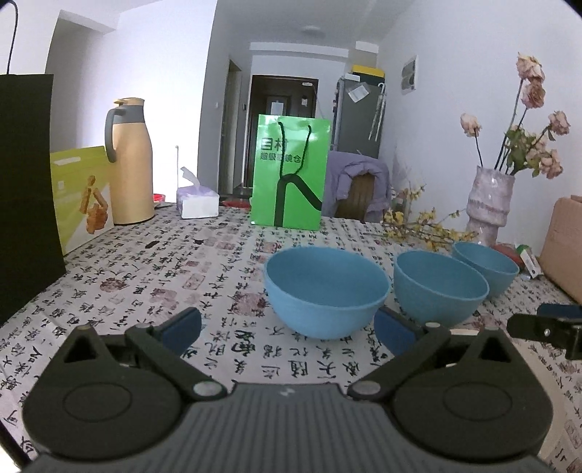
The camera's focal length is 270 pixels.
- If the camera's axes are x right, y up, z forward, what are the coordinates of the tan thermos jug relative to the camera, in inches?
= (-15.5, 9.4, 21.9)
